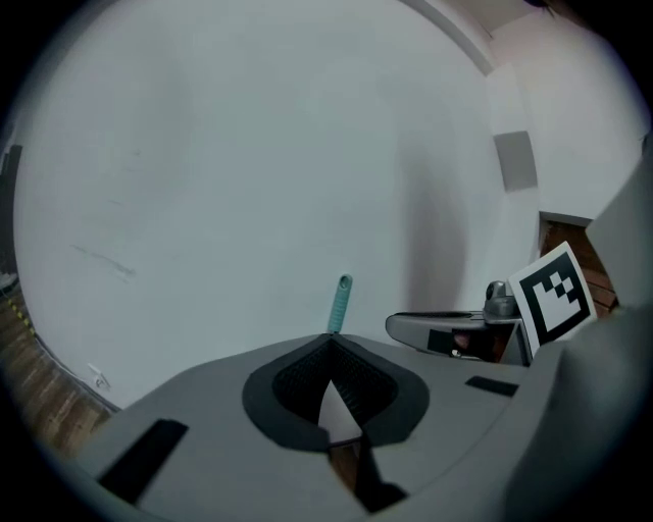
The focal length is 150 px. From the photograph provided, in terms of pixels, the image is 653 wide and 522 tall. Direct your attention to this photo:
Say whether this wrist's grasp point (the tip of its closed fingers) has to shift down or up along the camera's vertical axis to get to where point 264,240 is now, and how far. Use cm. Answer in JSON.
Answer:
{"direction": "up", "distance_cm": 8.3}

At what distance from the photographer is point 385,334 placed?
0.331 meters

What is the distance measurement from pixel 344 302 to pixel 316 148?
26.4 cm

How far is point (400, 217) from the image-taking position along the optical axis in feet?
0.889

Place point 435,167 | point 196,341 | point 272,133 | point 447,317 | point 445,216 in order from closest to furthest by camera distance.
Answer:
point 447,317, point 272,133, point 196,341, point 435,167, point 445,216

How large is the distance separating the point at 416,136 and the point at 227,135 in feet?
1.139

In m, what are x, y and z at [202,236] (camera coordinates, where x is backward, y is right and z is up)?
(-0.193, -0.188, 0.036)

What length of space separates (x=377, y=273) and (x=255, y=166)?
0.895 ft

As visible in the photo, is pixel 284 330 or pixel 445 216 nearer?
pixel 284 330

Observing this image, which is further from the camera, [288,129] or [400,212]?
[400,212]

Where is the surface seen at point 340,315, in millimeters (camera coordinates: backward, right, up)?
(-281, 24, -106)

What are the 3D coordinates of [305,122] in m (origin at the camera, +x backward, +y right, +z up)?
(-0.191, -0.034, 0.213)

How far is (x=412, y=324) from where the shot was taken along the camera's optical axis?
0.432ft

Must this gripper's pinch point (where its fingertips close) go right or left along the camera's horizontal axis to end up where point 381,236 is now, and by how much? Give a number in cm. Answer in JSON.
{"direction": "right", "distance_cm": 8.9}

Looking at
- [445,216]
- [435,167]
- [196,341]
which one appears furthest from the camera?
[445,216]

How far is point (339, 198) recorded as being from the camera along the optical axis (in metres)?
0.234

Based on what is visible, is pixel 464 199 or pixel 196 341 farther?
pixel 464 199

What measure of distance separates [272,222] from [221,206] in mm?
80

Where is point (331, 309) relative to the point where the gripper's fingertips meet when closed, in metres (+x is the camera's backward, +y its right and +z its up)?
(-0.164, -0.002, -0.038)

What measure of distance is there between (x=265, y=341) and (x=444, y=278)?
446 mm

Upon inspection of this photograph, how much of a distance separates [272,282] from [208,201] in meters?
0.159

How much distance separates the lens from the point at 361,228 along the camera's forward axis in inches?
10.08

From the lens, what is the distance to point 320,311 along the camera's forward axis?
27.1 cm

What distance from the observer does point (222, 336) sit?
23.5 centimetres

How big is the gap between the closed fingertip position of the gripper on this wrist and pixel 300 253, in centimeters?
15.2

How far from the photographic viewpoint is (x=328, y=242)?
246 millimetres

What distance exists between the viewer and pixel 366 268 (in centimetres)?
27.7
